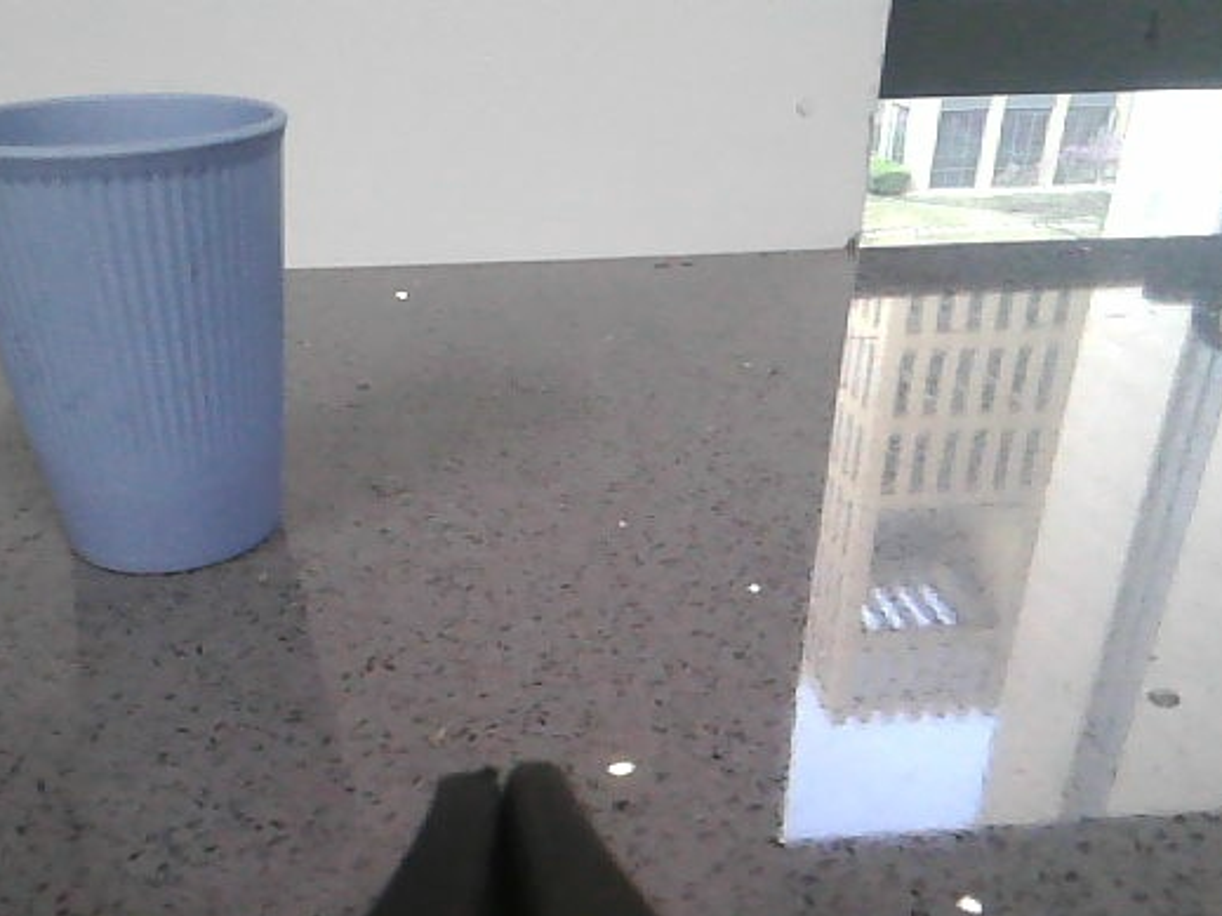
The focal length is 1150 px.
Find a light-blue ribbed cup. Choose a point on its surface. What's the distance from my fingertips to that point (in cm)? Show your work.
Where the fingertips would meet: pixel (519, 853), depth ≈ 11.7 cm
Light-blue ribbed cup: pixel (114, 217), depth ≈ 24.4 cm
Ahead = object depth - fingertip depth = 24.4 - 11.7 = 12.7 cm
Right of the fingertips ≈ -8.5 cm
Down from the fingertips ≈ -10.0 cm
Total distance = √(ahead² + right² + down²) = √(12.7² + (-8.5)² + (-10.0)²) = 18.3 cm
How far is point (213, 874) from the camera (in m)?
0.20
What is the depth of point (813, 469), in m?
0.35
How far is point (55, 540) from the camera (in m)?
0.32
